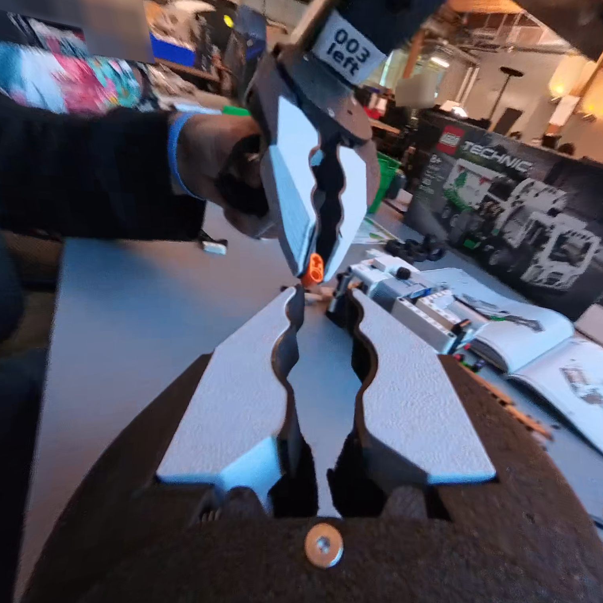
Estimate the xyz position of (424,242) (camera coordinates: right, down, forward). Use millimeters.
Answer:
(216, -100, 545)

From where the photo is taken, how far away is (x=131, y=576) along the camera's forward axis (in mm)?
46

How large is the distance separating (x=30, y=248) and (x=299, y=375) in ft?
1.05

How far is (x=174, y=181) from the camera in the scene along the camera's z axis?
29.2 centimetres

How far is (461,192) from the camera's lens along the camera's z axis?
55.1 cm

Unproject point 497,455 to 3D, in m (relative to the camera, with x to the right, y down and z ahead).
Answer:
(0.041, 0.032, 0.061)

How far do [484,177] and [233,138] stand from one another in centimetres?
46.3

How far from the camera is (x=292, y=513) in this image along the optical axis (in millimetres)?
163

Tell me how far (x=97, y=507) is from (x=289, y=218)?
0.12m

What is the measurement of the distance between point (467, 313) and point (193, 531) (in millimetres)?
266

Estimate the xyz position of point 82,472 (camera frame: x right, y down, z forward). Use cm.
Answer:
(-10.8, 8.6, 16.4)

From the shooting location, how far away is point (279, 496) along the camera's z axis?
169 mm

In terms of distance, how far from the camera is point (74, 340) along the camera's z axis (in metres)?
0.23

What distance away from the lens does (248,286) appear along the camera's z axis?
13.29 inches

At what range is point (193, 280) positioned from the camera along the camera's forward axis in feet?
1.06

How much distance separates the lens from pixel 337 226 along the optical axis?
16.4 centimetres

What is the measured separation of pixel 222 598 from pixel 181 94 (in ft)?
5.44
